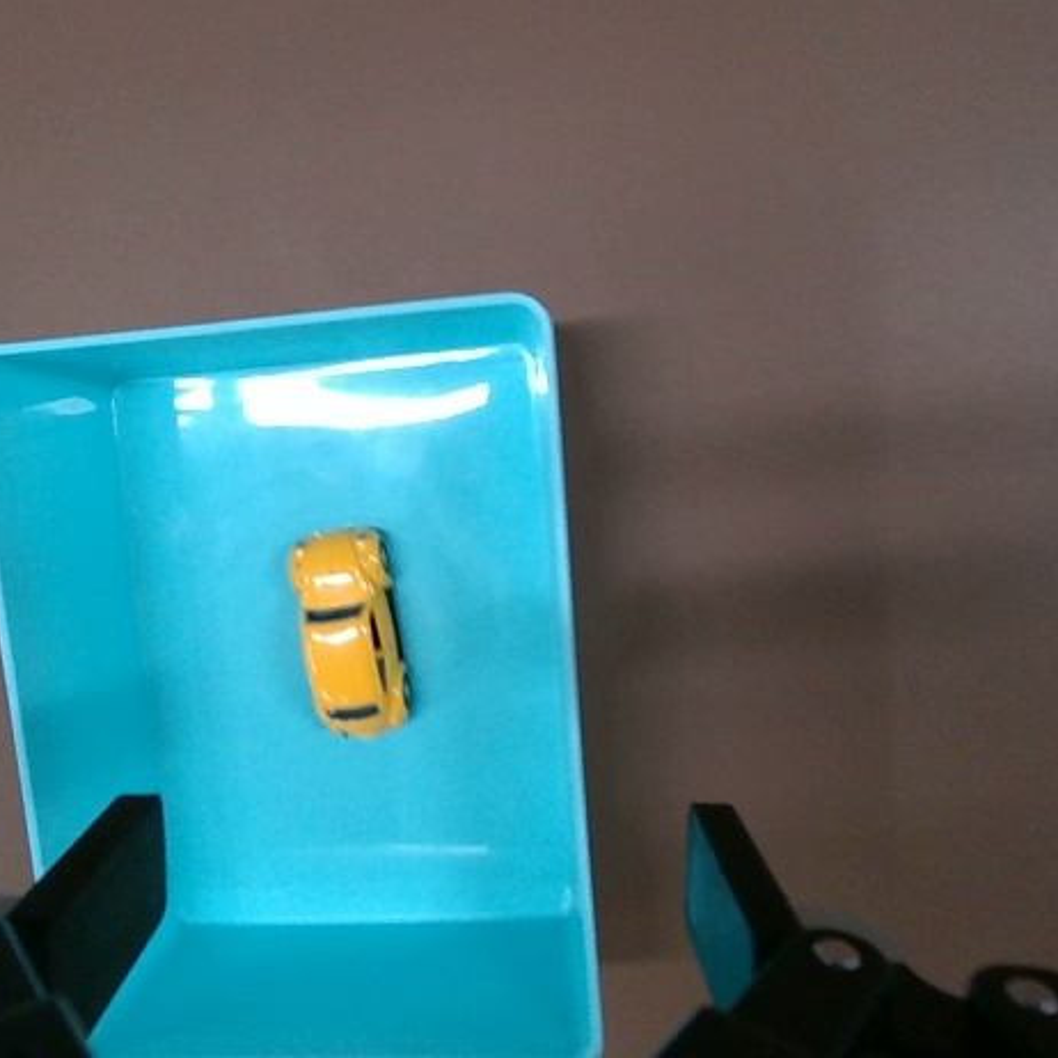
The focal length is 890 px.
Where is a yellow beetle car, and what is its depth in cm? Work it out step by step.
Position in the image: (335, 566)
Opposite edges: (333, 533), (367, 736)
Size in pixels = √((367 - 333)² + (736 - 533)²) = 206 px
Physical size ≈ 10.2 cm
Distance from the camera = focal length × physical size / size in pixels = 890 × 10.2 / 206 = 44.1 cm
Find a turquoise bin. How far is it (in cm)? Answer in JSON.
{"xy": [381, 896], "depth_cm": 47.5}
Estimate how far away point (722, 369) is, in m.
0.426
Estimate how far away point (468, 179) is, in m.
0.426
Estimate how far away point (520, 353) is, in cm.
43.2
